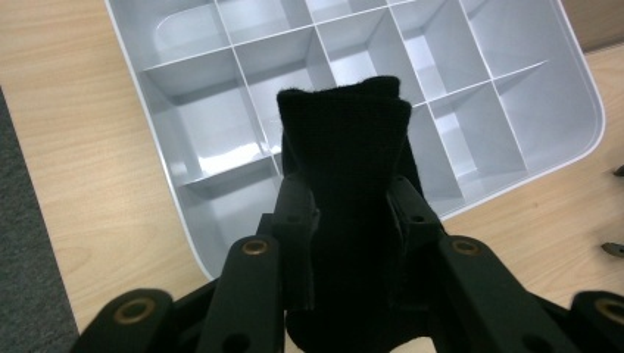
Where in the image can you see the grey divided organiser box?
(184, 158)

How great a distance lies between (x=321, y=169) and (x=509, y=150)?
0.763 feet

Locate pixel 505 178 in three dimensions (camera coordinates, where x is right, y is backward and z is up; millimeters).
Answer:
(151, -248, -1)

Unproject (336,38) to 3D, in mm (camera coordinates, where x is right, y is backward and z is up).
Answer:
(20, -265, 115)

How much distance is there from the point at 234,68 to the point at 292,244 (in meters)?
0.200

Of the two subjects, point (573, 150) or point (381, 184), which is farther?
point (573, 150)

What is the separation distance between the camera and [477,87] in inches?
10.16

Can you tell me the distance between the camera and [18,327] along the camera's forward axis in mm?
776

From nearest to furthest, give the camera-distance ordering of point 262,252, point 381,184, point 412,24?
point 262,252 → point 381,184 → point 412,24

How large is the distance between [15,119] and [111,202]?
0.091 m

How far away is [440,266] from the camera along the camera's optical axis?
0.227 feet

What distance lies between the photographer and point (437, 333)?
0.073 meters

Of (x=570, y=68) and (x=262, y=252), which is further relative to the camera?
(x=570, y=68)

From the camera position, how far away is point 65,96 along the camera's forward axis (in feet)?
0.796

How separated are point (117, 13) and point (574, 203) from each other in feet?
1.399

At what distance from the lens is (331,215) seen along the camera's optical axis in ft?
0.302

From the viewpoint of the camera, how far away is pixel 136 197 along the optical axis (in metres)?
0.246

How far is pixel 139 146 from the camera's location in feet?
0.819
